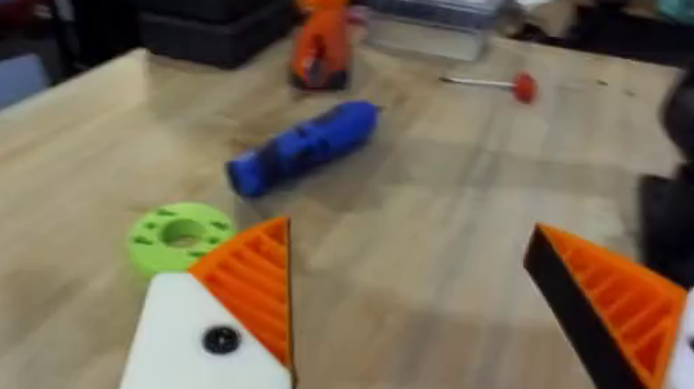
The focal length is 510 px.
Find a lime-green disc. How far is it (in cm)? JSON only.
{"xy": [181, 231], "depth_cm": 44.3}
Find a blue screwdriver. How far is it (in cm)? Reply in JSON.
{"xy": [330, 134], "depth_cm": 52.8}
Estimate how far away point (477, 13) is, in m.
0.741
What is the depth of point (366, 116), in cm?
56.4
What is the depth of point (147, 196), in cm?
49.8
